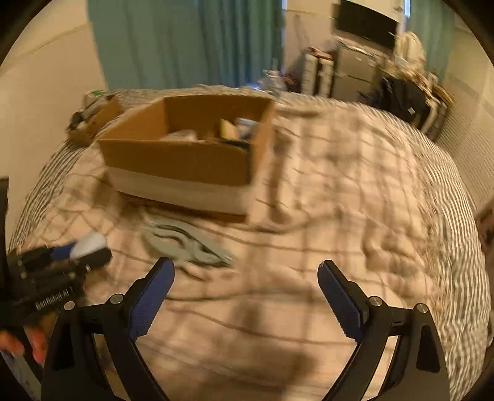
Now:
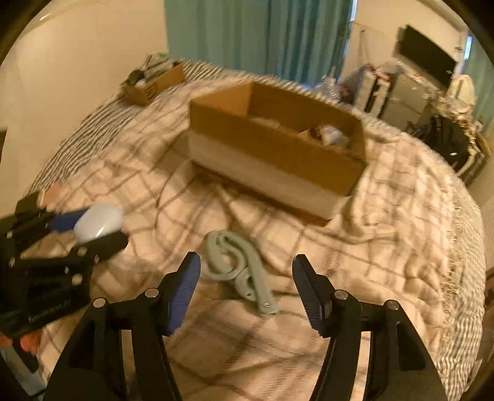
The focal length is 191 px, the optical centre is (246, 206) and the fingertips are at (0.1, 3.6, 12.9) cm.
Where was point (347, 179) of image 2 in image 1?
[239, 168]
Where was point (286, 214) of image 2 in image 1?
[202, 219]
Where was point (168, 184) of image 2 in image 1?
[105, 217]
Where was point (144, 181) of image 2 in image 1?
[86, 219]
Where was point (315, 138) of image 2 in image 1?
[217, 136]
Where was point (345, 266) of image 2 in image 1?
[272, 260]
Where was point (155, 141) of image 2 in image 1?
[90, 180]
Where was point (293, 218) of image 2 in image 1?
[209, 222]
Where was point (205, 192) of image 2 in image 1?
[136, 217]
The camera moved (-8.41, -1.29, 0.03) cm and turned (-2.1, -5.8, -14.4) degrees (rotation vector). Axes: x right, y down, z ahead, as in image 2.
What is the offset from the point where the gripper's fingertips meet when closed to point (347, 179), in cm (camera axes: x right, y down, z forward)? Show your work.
In image 1: (239, 168)
Lens distortion: too large to triangulate
Estimated depth ~ 17.5 cm
Right of the camera ~ 10.3 cm
Down from the camera ~ -2.7 cm
Offset = (right, down, depth) - fingertips = (10.3, -2.7, 17.5) - (0.1, 3.6, 12.9) = (10.2, -6.3, 4.6) cm
Between the fingers? no
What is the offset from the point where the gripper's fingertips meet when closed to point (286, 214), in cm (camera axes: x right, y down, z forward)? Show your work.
In image 1: (202, 219)
Lens distortion: small
Corrected for the turn = (202, 219) rotated by (2.1, 5.8, 14.4) degrees = (221, 203)
Parallax in x = 221 - 286 = -65 px
Pixels from centre = 221 - 246 = -25 px
Depth = (focal length * move right - pixels from centre * move ahead) / parallax = (191 * (-8.41) - (-25) * 0.03) / (-65) = (-1606.31 - (-0.75)) / (-65) = -1605.56 / (-65) = 24.7 cm
Right of the camera = (x - centre x) * depth / focal length = (286 - 246) * 24.7 / 191 = 5.2 cm
Down from the camera = (y - centre y) * depth / focal length = (214 - 206) * 24.7 / 191 = 1.0 cm
Offset = (right, down, depth) - fingertips = (5.2, 1.0, 24.7) - (0.1, 3.6, 12.9) = (5.1, -2.6, 11.8) cm
Between the fingers? no
